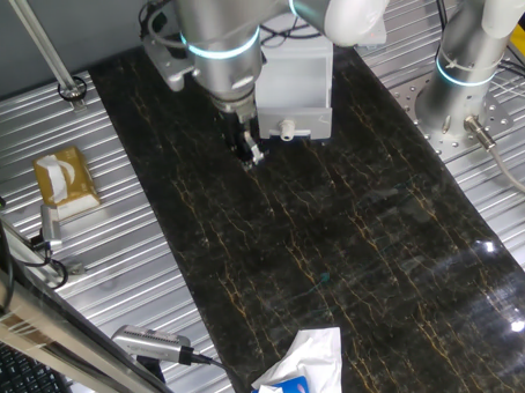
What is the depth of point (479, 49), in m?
0.993
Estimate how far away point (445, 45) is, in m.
1.048
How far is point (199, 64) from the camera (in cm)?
68.6
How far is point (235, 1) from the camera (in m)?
0.604
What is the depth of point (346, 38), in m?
0.630
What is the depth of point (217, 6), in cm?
59.8
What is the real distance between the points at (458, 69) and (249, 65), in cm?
51.1
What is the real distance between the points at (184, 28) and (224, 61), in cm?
6.3
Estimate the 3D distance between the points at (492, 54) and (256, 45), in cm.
51.1
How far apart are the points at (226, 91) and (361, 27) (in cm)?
20.9
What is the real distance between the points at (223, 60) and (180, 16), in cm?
7.4
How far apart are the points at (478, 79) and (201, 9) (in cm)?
64.3
